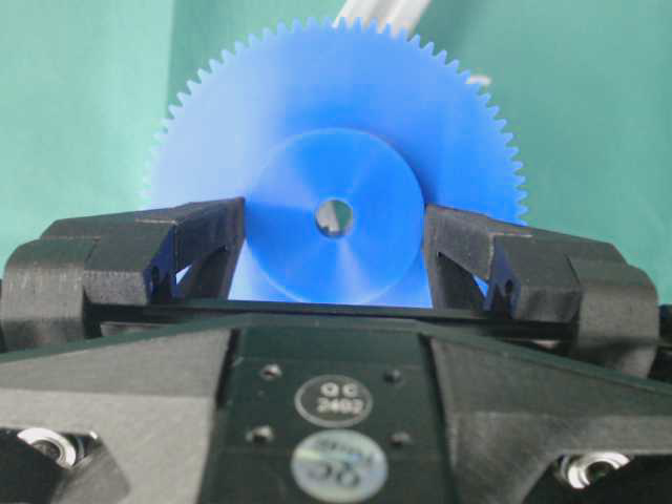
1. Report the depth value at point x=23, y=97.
295 millimeters
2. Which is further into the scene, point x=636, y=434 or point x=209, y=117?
point x=209, y=117
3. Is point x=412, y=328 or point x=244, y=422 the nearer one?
point x=244, y=422
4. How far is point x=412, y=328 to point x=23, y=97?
257 millimeters
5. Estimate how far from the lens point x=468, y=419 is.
84 millimeters
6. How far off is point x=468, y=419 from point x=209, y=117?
119 millimeters
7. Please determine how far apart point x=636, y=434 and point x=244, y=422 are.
50 millimeters
